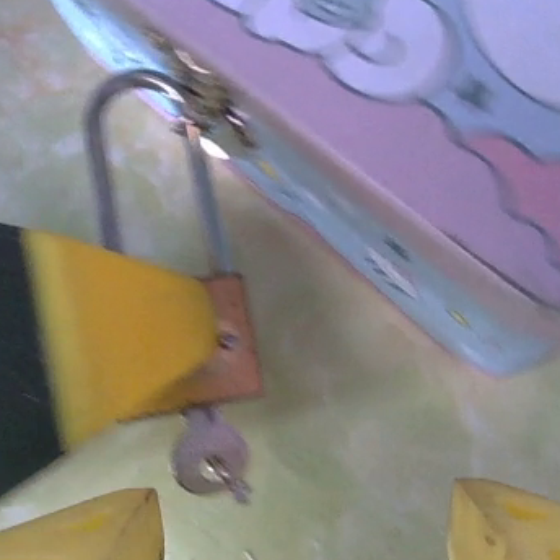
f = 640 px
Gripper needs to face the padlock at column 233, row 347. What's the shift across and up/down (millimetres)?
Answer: Left: 14mm, then up: 2mm
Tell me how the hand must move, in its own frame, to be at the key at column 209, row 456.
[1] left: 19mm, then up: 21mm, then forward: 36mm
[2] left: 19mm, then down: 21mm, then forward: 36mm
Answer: 2
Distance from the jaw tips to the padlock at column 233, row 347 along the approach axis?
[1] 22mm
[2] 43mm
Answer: 2
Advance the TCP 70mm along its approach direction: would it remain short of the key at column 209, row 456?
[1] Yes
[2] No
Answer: 2
